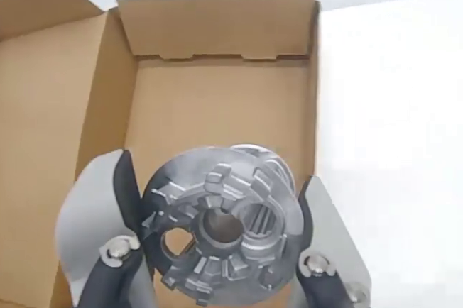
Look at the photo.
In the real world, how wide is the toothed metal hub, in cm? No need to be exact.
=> 5 centimeters
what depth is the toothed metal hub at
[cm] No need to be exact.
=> 11 centimeters
